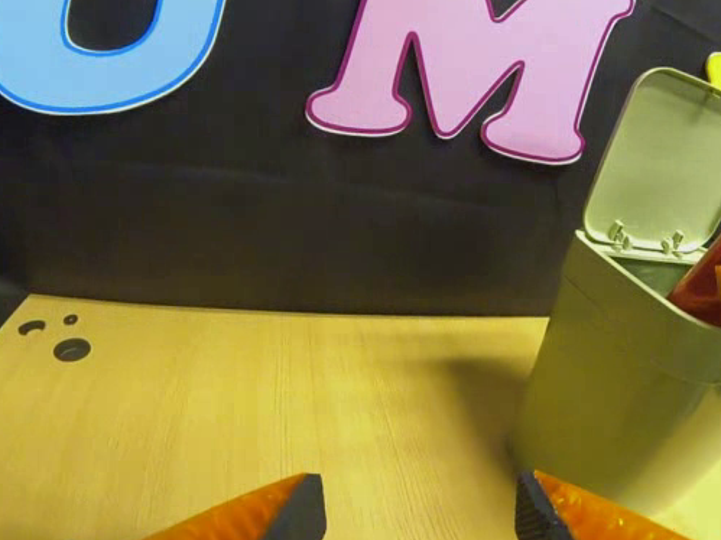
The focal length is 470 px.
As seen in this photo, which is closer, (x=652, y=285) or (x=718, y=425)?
(x=718, y=425)

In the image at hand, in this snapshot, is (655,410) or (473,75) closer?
(655,410)

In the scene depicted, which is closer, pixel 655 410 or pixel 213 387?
pixel 655 410

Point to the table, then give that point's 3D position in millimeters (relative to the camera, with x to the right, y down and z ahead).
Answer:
(305, 422), at (-62, 182, 465)

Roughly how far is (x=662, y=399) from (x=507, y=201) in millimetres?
353

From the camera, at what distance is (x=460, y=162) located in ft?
1.643

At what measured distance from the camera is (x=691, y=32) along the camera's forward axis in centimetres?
41.5

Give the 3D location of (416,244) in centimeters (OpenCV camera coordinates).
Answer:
(6.9, -3.6, 56.7)

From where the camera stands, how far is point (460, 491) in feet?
1.293

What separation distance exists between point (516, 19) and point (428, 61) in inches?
4.46

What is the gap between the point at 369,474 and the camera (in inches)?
16.04

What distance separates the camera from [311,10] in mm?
378

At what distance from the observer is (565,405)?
1.178 feet

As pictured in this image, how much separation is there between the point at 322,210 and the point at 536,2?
358 millimetres

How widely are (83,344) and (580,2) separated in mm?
758

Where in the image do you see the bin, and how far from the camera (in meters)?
(636, 393), 0.268 meters

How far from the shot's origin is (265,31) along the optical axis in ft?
1.257

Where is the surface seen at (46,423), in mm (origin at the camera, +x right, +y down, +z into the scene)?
(-343, 182, 388)

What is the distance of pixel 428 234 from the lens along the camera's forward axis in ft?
1.834
